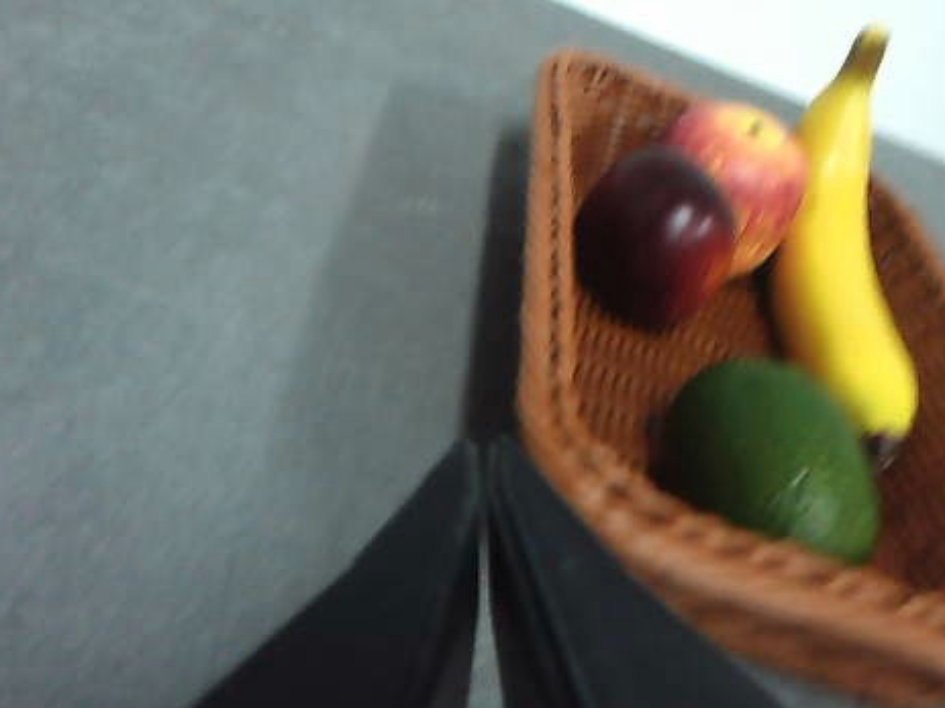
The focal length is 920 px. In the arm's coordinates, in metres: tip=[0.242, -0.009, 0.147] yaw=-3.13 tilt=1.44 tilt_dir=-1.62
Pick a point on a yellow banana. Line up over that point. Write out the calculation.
Yellow banana: at (841, 266)
Spot straight below the gripper: below the picture
Gap right in the picture ≈ 0.177 m
Gap up in the picture ≈ 0.239 m
Picture right, in the arm's axes = (cos(yaw), sin(yaw)) = (cos(-3.13), sin(-3.13)) = (-1.000, -0.012)
Picture up, in the arm's axes = (-sin(yaw), cos(yaw)) = (0.012, -1.000)
Move = gap right × picture right + gap up × picture up = 0.177 × (-1.000, -0.012) + 0.239 × (0.012, -1.000) = (-0.174, -0.241) m
Target = tip + move = (0.242, -0.009) + (-0.174, -0.241) = (0.068, -0.250) m
Length of the move = √((-0.174)² + (-0.241)²) = 0.297 m
Lined up to begin with (within 0.02 m)? 0.297 ≥ 0.02, so no
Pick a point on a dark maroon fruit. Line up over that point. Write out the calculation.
Dark maroon fruit: at (656, 235)
Spot straight below the gripper: below the picture
Gap right in the picture ≈ 0.087 m
Gap up in the picture ≈ 0.209 m
Picture right, in the arm's axes = (cos(yaw), sin(yaw)) = (cos(-3.13), sin(-3.13)) = (-1.000, -0.012)
Picture up, in the arm's axes = (-sin(yaw), cos(yaw)) = (0.012, -1.000)
Move = gap right × picture right + gap up × picture up = 0.087 × (-1.000, -0.012) + 0.209 × (0.012, -1.000) = (-0.084, -0.210) m
Target = tip + move = (0.242, -0.009) + (-0.084, -0.210) = (0.158, -0.219) m
Length of the move = √((-0.084)² + (-0.210)²) = 0.226 m
Lined up to begin with (within 0.02 m)? 0.226 ≥ 0.02, so no
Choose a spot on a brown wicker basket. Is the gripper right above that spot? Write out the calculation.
Brown wicker basket: at (672, 560)
Spot straight below the gripper: below the picture
Gap right in the picture ≈ 0.071 m
Gap up in the picture ≈ 0.060 m
Picture right, in the arm's axes = (cos(yaw), sin(yaw)) = (cos(-3.13), sin(-3.13)) = (-1.000, -0.012)
Picture up, in the arm's axes = (-sin(yaw), cos(yaw)) = (0.012, -1.000)
Move = gap right × picture right + gap up × picture up = 0.071 × (-1.000, -0.012) + 0.060 × (0.012, -1.000) = (-0.070, -0.061) m
Target = tip + move = (0.242, -0.009) + (-0.070, -0.061) = (0.172, -0.070) m
Length of the move = √((-0.070)² + (-0.061)²) = 0.093 m
Lined up (within 0.02 m)? 0.093 ≥ 0.02, so no
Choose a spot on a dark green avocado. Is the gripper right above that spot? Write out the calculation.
Dark green avocado: at (770, 453)
Spot straight below the gripper: below the picture
Gap right in the picture ≈ 0.107 m
Gap up in the picture ≈ 0.106 m
Picture right, in the arm's axes = (cos(yaw), sin(yaw)) = (cos(-3.13), sin(-3.13)) = (-1.000, -0.012)
Picture up, in the arm's axes = (-sin(yaw), cos(yaw)) = (0.012, -1.000)
Move = gap right × picture right + gap up × picture up = 0.107 × (-1.000, -0.012) + 0.106 × (0.012, -1.000) = (-0.106, -0.107) m
Target = tip + move = (0.242, -0.009) + (-0.106, -0.107) = (0.136, -0.116) m
Length of the move = √((-0.106)² + (-0.107)²) = 0.151 m
Lined up (within 0.02 m)? 0.151 ≥ 0.02, so no
